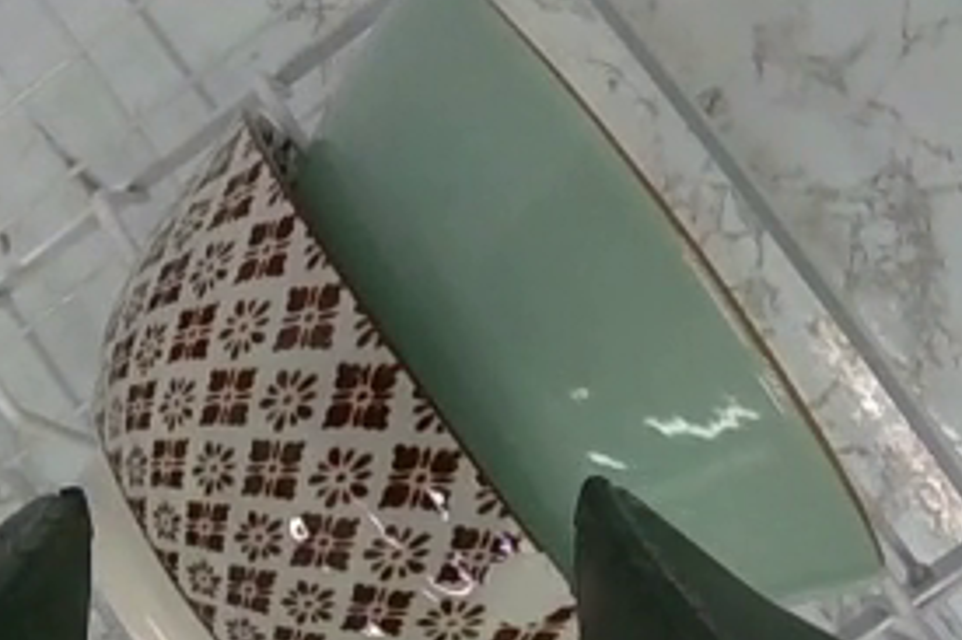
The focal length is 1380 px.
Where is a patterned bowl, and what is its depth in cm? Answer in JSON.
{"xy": [313, 508], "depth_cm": 17.7}
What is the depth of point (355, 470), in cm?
17.4
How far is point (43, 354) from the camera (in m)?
0.414
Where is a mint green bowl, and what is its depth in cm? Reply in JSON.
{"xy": [515, 257], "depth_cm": 17.0}
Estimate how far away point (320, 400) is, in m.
0.175
